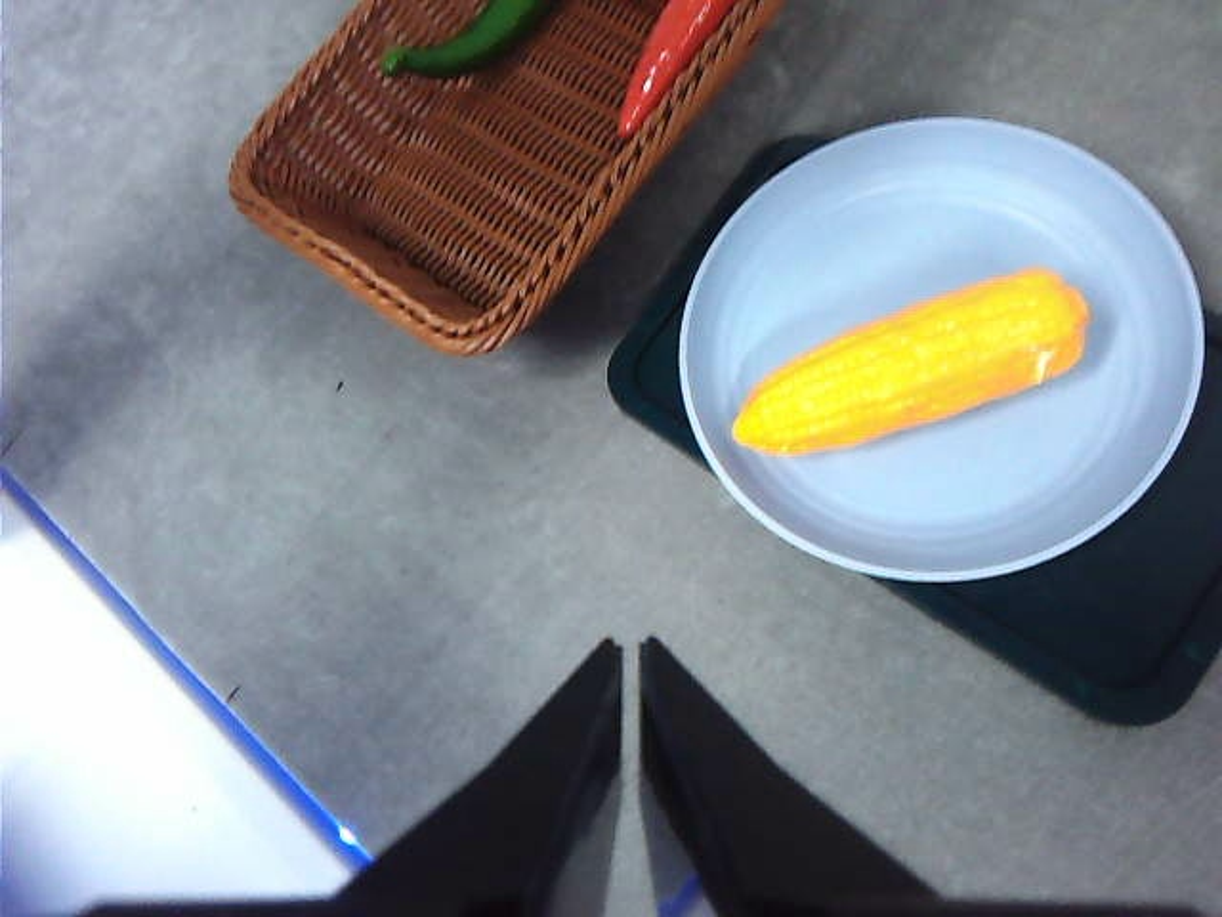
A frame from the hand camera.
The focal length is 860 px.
Which half of the photo would a careless crop have to discard to lose the part of the light-blue plate at (898, 213), right or left?
right
Compared with the yellow-orange corn, which side edge of the frame is the green pepper at (468, 39) farther from, right or left?
right
If you covered the right half of this photo with your hand, would most of the yellow-orange corn still be visible?
no
